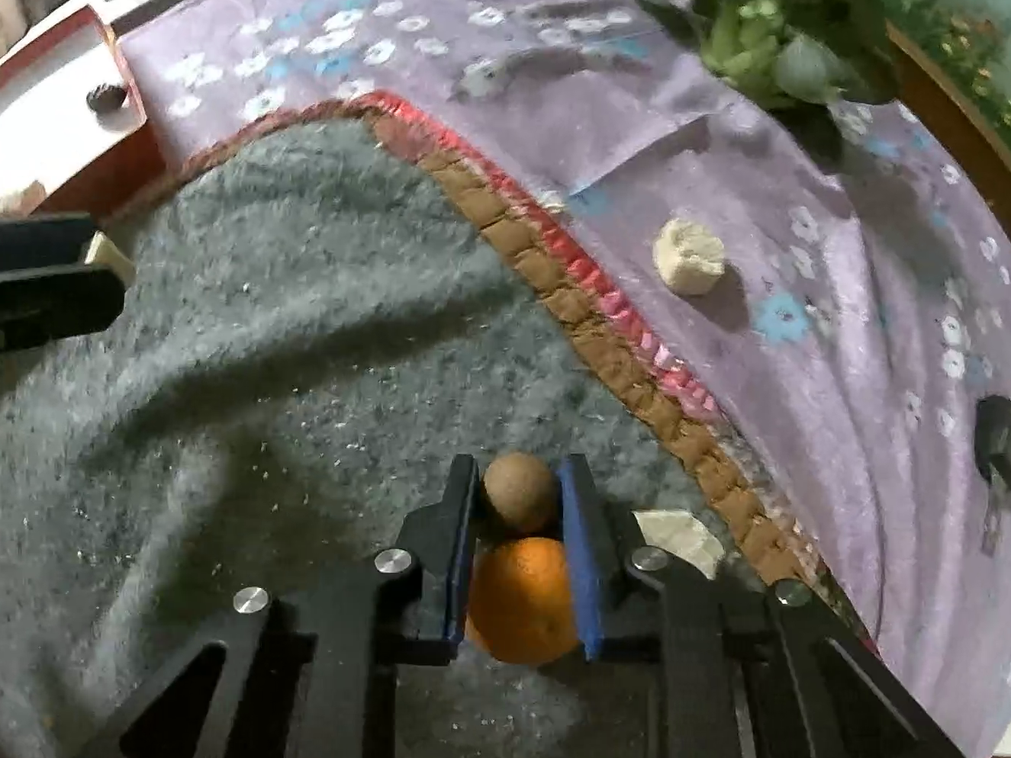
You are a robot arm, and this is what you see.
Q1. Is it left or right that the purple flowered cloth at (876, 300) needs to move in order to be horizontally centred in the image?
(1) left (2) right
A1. 1

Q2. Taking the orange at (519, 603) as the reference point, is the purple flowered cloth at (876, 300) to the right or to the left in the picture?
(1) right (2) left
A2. 1

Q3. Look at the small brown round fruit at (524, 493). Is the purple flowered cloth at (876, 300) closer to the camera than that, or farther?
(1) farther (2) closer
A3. 1

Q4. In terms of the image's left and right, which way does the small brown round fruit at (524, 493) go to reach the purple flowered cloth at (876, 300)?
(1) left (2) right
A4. 2

